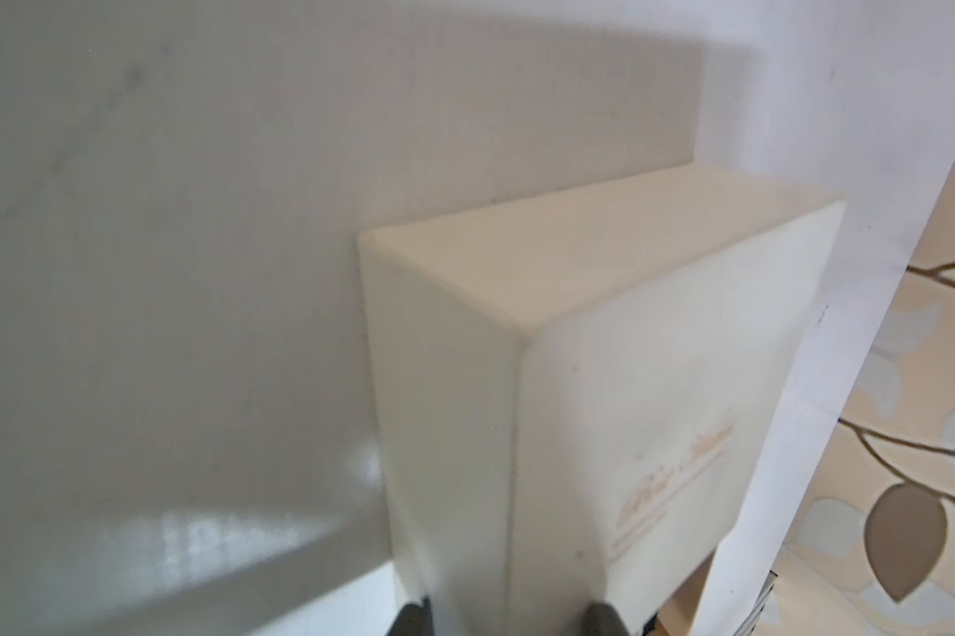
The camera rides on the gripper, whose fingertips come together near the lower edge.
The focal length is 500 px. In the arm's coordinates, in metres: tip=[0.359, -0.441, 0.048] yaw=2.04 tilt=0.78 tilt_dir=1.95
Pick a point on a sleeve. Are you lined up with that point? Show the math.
Sleeve: at (646, 403)
Going straight down, the gripper lands at: (508, 628)
Error right in the image ≈ 0.018 m
Error up in the image ≈ 0.046 m
Image right, in the arm's axes = (cos(yaw), sin(yaw)) = (cos(2.04), sin(2.04)) = (-0.452, 0.892)
Image up, in the arm's axes = (-sin(yaw), cos(yaw)) = (-0.892, -0.452)
Move = error right × image right + error up × image up = 0.018 × (-0.452, 0.892) + 0.046 × (-0.892, -0.452) = (-0.049, -0.005) m
New position = tip + move = (0.359, -0.441) + (-0.049, -0.005) = (0.310, -0.446) m
Length of the move = √((-0.049)² + (-0.005)²) = 0.049 m
Lined up (within 0.02 m)? 0.049 ≥ 0.02, so no
